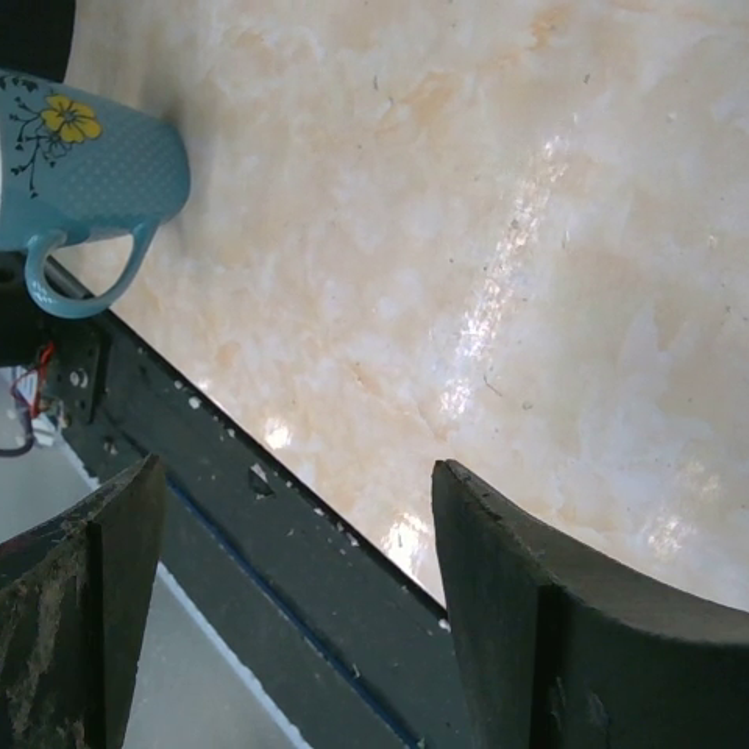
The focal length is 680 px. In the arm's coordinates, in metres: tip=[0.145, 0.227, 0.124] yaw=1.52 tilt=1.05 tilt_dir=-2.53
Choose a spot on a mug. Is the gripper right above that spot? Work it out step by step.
Mug: at (64, 164)
Where the gripper would land: (550, 415)
Gap right in the picture ≈ -0.194 m
Gap up in the picture ≈ 0.099 m
Picture right, in the arm's axes = (cos(yaw), sin(yaw)) = (cos(1.52), sin(1.52)) = (0.051, 0.999)
Picture up, in the arm's axes = (-sin(yaw), cos(yaw)) = (-0.999, 0.051)
Move = gap right × picture right + gap up × picture up = -0.194 × (0.051, 0.999) + 0.099 × (-0.999, 0.051) = (-0.109, -0.189) m
New position = tip + move = (0.145, 0.227) + (-0.109, -0.189) = (0.036, 0.038) m
Distance to move = √((-0.109)² + (-0.189)²) = 0.218 m
Lined up (within 0.02 m)? 0.218 ≥ 0.02, so no
